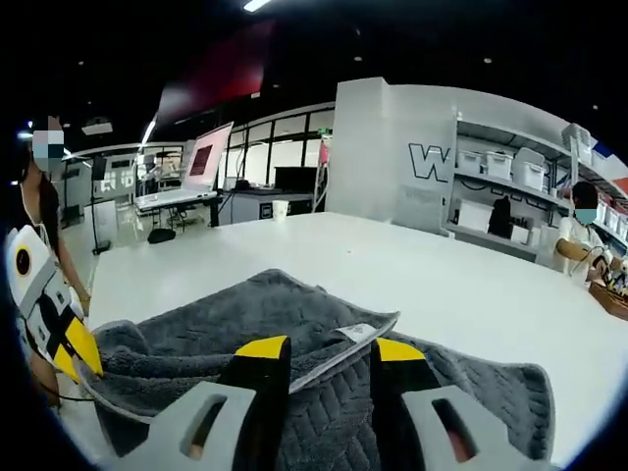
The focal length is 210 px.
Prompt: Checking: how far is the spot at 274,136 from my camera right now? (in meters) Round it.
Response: 4.1 m.

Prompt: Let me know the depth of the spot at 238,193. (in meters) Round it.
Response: 2.4 m.

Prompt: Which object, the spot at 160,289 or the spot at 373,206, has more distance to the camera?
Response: The spot at 373,206.

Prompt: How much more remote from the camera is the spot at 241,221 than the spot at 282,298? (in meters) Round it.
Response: 2.1 m.

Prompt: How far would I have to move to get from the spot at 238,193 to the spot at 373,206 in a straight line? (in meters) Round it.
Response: 1.7 m.

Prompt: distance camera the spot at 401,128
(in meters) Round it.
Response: 2.3 m.

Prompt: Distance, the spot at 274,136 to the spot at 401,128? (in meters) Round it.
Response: 2.9 m.

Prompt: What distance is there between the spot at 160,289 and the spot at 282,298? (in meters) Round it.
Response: 0.2 m.

